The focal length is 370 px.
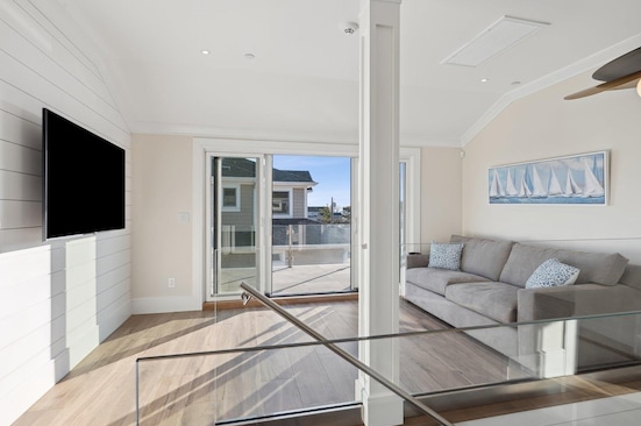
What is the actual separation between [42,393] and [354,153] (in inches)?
152

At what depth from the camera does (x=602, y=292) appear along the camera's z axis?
2.77 metres

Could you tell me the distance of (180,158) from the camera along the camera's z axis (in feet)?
14.4

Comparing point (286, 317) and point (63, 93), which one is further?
point (63, 93)

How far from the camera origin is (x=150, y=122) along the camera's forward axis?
4.29 metres

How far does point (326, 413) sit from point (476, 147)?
414 cm

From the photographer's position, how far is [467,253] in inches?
163

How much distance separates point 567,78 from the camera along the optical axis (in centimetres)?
352

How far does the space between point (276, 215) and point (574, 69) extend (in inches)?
136

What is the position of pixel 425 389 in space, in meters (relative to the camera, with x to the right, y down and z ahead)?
(0.51, 0.86, 1.78)

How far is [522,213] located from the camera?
404cm

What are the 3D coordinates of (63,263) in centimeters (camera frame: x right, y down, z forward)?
(-189, 37, 275)

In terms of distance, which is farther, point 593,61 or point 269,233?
point 269,233

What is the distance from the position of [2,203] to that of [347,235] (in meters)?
3.50

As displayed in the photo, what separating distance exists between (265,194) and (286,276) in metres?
1.12

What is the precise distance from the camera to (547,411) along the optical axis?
1.57m

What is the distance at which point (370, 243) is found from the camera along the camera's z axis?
200 centimetres

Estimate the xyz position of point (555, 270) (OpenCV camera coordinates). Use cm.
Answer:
(191, 47, 298)

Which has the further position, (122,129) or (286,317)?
(122,129)

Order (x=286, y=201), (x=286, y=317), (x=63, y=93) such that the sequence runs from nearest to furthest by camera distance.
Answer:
(x=286, y=317), (x=63, y=93), (x=286, y=201)

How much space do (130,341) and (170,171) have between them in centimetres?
190

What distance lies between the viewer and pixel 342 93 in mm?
4076

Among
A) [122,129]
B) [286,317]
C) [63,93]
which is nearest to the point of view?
[286,317]
